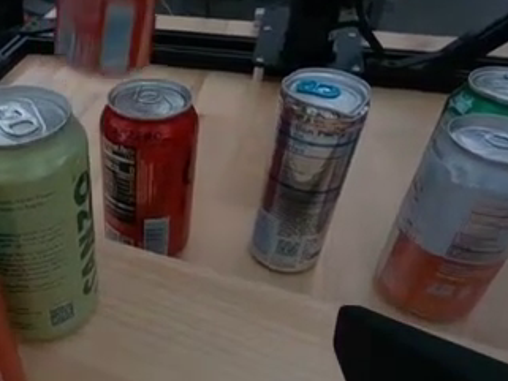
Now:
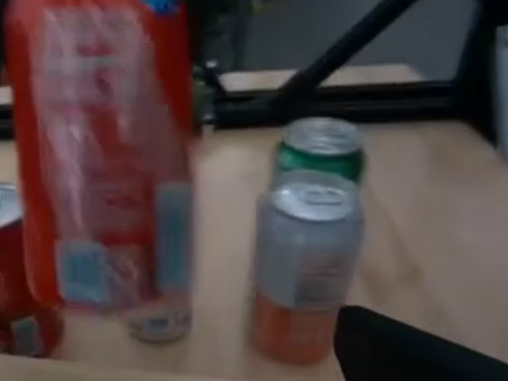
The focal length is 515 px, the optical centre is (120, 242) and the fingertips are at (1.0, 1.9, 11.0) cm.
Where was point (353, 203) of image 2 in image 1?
out of view
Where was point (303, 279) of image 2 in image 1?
[468, 226]
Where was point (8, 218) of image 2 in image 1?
[174, 111]
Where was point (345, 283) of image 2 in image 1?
out of view
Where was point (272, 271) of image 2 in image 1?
[430, 214]
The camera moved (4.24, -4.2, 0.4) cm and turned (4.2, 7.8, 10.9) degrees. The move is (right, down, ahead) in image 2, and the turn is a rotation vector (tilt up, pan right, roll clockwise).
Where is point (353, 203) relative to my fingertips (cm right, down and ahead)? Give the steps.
Same point in image 1: out of view, so can't triangulate
Estimated depth ≈ 29.6 cm
Right of the camera = (x − centre x) × depth / focal length = (353 − 120) × 29.6 / 515 = 13.4 cm
Down from the camera = (y − centre y) × depth / focal length = (203 − 242) × 29.6 / 515 = -2.2 cm
Offset = (right, down, depth) − fingertips = (13.4, -2.2, 29.6) − (1.0, 1.9, 11.0) = (12.4, -4.1, 18.6) cm
Between the fingers? no
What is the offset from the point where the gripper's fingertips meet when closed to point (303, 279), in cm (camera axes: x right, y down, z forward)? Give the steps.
Same point in image 1: (468, 226)
Lens distortion: small
Corrected for the turn = (468, 226) rotated by (-4.2, -7.8, -10.9) degrees = (368, 209)
Disparity in y = 209 − 279 = -70 px
Pixels from centre = 209 − 242 = -33 px
Depth = (focal length × move down − pixels from centre × move ahead) / disparity = (515 × (-4.2) − (-33) × 0.4) / (-70) = (-2163 − (-13.2)) / (-70) = -2149.8 / (-70) = 30.7 cm
Right of the camera = (x − centre x) × depth / focal length = (303 − 120) × 30.7 / 515 = 10.9 cm
Down from the camera = (y − centre y) × depth / focal length = (279 − 242) × 30.7 / 515 = 2.2 cm
Offset = (right, down, depth) − fingertips = (10.9, 2.2, 30.7) − (1.0, 1.9, 11.0) = (9.9, 0.3, 19.7) cm
Between the fingers? no
